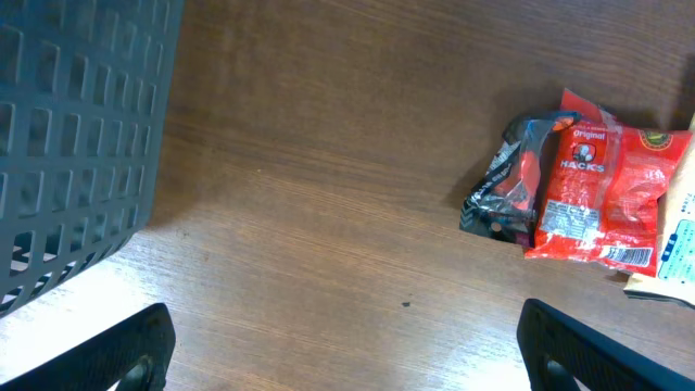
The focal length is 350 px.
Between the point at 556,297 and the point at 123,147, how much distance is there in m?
0.43

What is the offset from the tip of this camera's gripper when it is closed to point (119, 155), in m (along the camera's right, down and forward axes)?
(-0.184, -0.066, 0.187)

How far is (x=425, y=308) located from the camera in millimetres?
369

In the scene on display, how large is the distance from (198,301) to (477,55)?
38.5cm

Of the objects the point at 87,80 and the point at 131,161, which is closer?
the point at 87,80

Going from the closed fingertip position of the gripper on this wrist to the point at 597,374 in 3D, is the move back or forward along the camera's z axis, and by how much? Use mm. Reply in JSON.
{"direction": "back", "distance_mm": 29}

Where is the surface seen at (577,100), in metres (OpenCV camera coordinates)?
(0.220, -0.093, 0.337)

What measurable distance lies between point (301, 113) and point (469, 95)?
0.17 metres

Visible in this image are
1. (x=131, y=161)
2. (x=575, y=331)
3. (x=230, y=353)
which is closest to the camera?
(x=575, y=331)

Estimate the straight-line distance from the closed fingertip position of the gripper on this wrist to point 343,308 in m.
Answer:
0.29

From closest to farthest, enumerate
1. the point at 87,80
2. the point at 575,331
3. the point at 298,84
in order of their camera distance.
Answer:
1. the point at 575,331
2. the point at 87,80
3. the point at 298,84

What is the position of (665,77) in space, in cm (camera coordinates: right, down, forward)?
(30.7, -11.5, 33.9)

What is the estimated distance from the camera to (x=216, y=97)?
359 mm

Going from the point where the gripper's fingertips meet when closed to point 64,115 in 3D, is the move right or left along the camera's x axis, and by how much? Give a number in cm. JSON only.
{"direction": "left", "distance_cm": 17.5}

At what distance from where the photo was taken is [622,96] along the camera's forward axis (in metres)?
0.34

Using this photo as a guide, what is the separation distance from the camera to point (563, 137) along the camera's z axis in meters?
0.32

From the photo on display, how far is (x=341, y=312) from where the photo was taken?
1.224 ft

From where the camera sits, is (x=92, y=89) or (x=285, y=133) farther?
(x=285, y=133)

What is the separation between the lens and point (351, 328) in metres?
0.37

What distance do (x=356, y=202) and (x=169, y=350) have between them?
0.903ft

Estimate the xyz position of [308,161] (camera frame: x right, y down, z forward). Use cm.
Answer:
(-4.1, -3.6, 36.1)

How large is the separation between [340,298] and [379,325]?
0.05m

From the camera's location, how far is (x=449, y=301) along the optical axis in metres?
0.37

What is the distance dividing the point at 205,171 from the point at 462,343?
32.4 centimetres

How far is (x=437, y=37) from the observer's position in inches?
13.58

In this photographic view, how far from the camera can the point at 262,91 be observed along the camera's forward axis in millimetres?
357

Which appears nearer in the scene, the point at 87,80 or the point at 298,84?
the point at 87,80
